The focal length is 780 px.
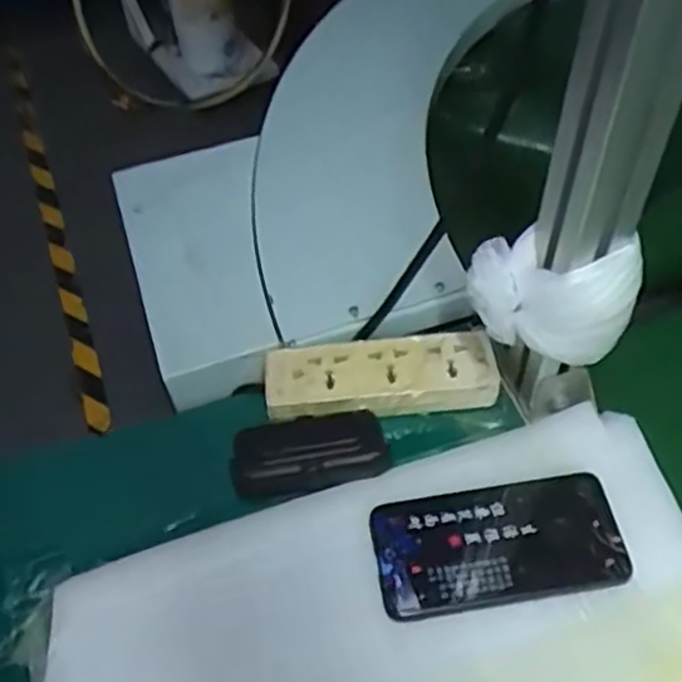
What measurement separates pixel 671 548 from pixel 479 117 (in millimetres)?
435

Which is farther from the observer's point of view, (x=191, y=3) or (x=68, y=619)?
(x=191, y=3)

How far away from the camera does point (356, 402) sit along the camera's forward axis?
564mm

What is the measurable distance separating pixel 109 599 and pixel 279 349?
0.207m

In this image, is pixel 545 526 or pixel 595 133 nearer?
pixel 595 133

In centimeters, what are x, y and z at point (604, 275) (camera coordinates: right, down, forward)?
(15.3, -3.8, 44.9)

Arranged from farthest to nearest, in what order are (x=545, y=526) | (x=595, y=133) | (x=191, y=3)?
(x=191, y=3) > (x=545, y=526) > (x=595, y=133)

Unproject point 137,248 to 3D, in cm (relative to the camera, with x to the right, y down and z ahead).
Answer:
(-19.7, -9.0, 75.6)

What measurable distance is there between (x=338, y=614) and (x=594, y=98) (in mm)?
332

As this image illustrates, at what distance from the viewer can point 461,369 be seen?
22.47 inches

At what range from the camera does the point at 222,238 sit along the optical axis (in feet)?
2.702

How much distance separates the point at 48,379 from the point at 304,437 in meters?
1.316

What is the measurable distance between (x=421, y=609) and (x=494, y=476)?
0.344ft

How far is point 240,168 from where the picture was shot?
783 mm

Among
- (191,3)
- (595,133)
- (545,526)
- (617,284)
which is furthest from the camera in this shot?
(191,3)

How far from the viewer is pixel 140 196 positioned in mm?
698

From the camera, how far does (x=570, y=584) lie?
48.2 centimetres

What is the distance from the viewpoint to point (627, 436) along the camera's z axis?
0.538 m

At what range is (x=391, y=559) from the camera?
0.496m

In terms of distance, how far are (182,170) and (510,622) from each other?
513 mm

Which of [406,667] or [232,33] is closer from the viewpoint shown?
[406,667]

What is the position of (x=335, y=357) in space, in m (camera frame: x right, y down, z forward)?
(-0.004, 0.012, 0.582)

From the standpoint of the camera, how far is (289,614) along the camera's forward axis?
49.0cm
